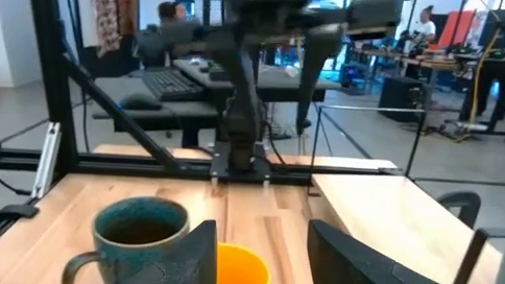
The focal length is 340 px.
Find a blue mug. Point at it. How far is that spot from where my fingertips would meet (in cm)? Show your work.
Where the fingertips would meet: at (266, 232), depth ~ 10.9 cm
Blue mug: at (140, 225), depth ~ 40.3 cm
Forward = object depth - fingertip depth = 40.3 - 10.9 = 29.4 cm
Right of the fingertips ~ -12.2 cm
Down from the fingertips ~ 4.1 cm
Total distance = sqrt(forward**2 + right**2 + down**2) = sqrt(29.4**2 + (-12.2)**2 + 4.1**2) = 32.1 cm
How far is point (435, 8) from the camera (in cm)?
433.1
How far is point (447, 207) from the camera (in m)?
0.639
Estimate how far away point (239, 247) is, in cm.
33.4
